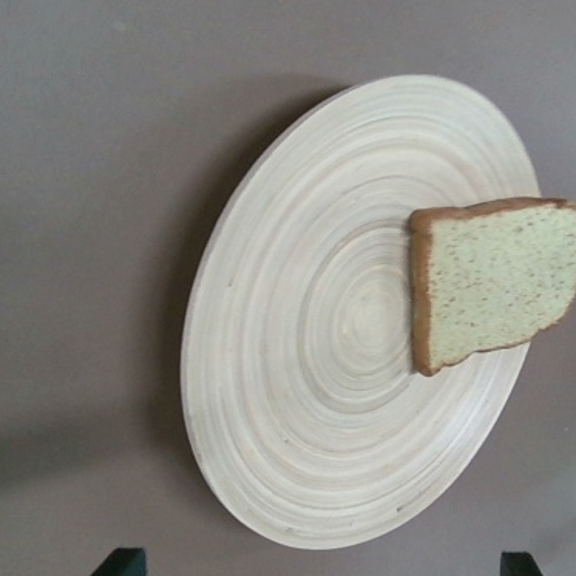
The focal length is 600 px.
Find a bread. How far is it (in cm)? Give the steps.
Pixel: (498, 264)
Opposite edges: (496, 201), (500, 348)
Apparent size = √((500 − 496)² + (348 − 201)²) = 147 px
Real size ≈ 10.9 cm
Depth = focal length × real size / apparent size = 600 × 10.9 / 147 = 44.5 cm
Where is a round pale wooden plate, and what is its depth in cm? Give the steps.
Pixel: (321, 439)
Opposite edges: (341, 545), (373, 82)
Apparent size = √((373 − 341)² + (545 − 82)²) = 464 px
Real size ≈ 28.2 cm
Depth = focal length × real size / apparent size = 600 × 28.2 / 464 = 36.5 cm
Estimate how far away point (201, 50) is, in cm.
26.9
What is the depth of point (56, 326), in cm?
26.0
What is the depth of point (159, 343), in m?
0.30
